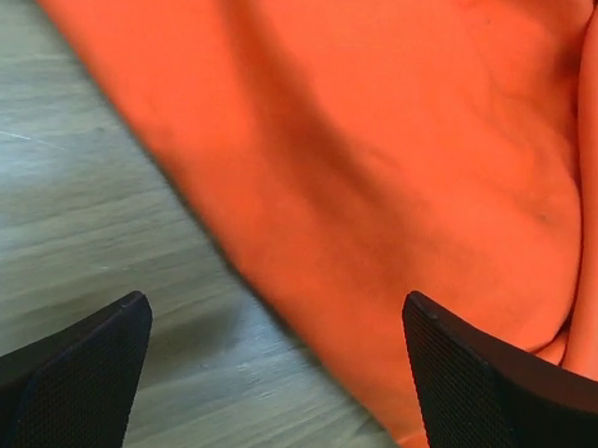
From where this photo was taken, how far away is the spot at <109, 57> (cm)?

Around 15.4 centimetres.

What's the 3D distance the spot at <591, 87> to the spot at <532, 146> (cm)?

My estimate is 4.1 centimetres.

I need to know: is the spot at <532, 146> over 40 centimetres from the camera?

No

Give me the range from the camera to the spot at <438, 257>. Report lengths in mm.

It's roughly 181 millimetres from the lens.

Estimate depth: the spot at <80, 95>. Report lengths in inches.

Roughly 6.4 inches.

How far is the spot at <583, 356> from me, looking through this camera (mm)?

Roughly 195 millimetres from the viewpoint.

